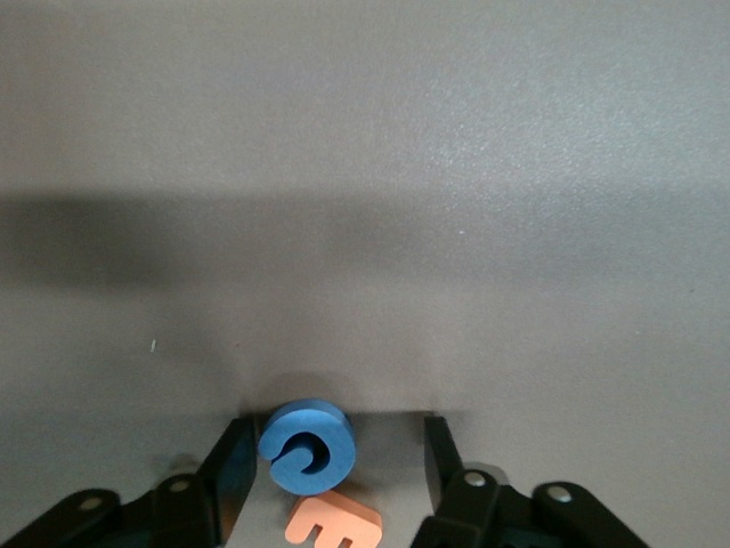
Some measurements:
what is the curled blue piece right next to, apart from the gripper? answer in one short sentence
it's right next to an orange piece shaped like a letter.
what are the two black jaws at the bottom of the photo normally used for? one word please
gripping
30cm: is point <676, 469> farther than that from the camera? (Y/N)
N
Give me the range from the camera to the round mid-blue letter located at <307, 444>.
14.8cm
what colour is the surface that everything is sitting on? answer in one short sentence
the surface is grey.
